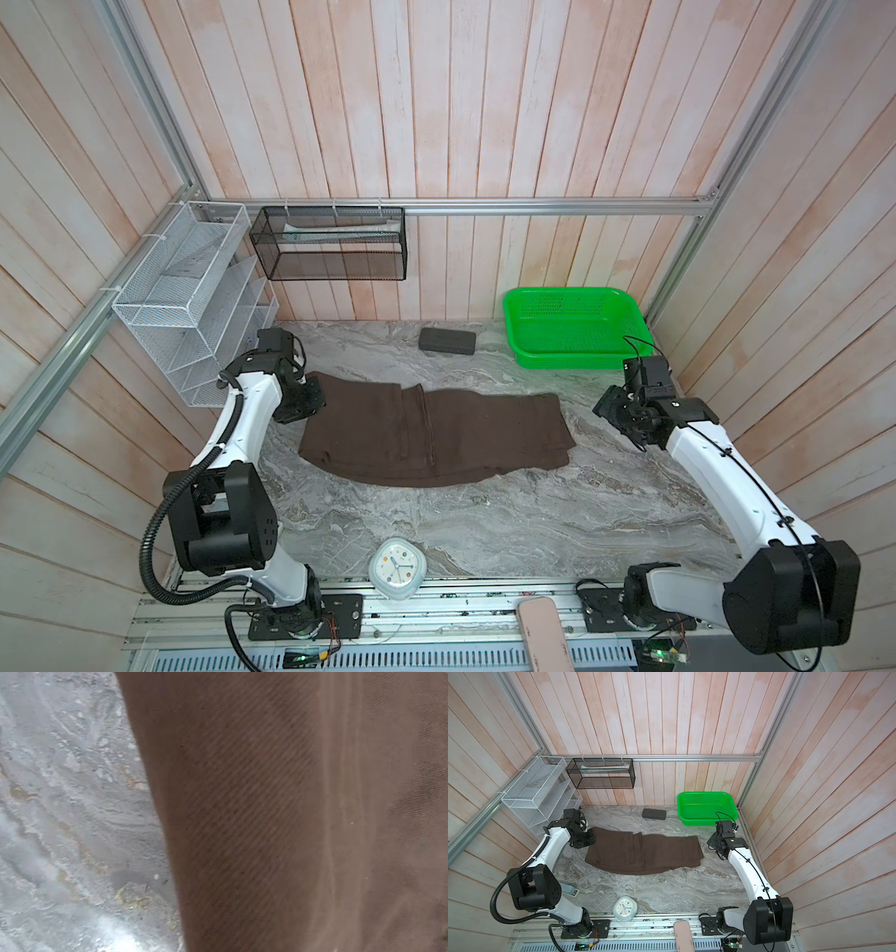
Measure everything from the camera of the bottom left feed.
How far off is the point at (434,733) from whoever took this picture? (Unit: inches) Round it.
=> 8 inches
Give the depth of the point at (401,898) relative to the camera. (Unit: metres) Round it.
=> 0.22 metres
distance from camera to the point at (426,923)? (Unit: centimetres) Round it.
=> 23 centimetres
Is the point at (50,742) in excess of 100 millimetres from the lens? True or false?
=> True
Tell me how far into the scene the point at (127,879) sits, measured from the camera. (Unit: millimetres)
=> 218 millimetres
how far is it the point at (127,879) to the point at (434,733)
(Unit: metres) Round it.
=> 0.21 metres
